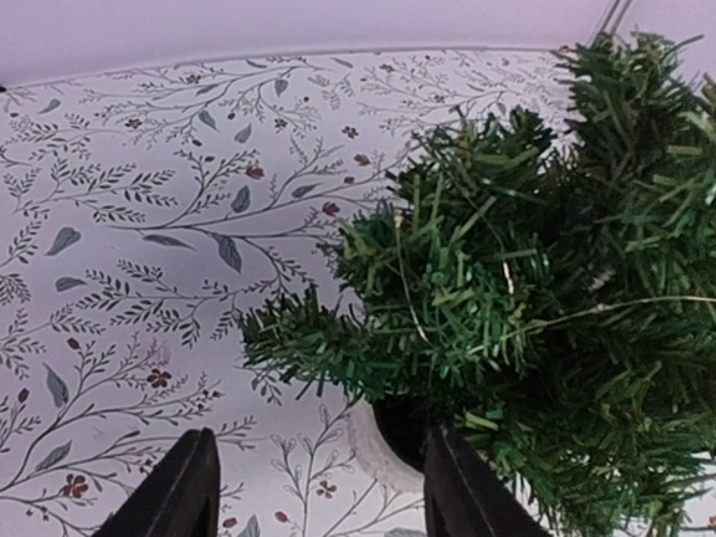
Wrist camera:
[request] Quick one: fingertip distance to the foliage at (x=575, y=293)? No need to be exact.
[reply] 4in
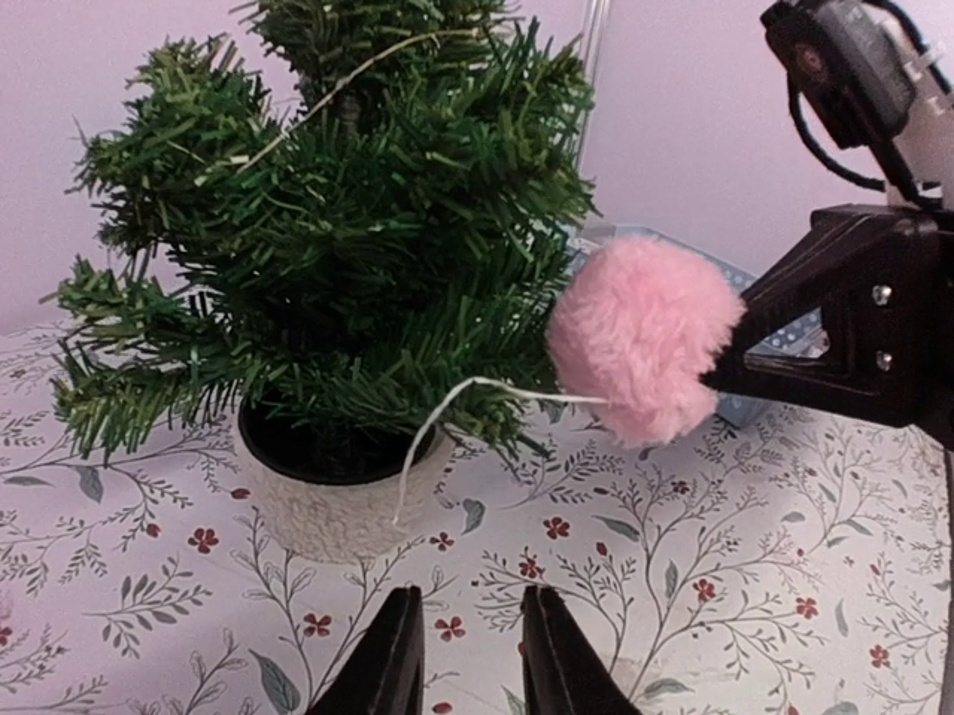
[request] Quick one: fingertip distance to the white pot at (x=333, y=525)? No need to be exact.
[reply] 5in
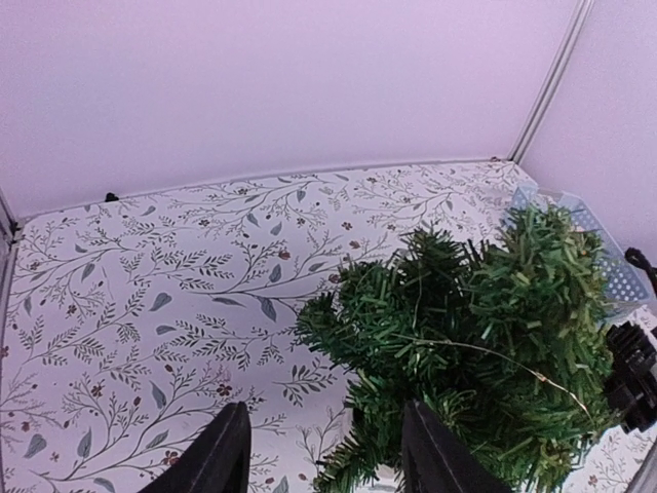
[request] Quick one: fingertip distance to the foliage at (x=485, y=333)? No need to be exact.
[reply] 4in
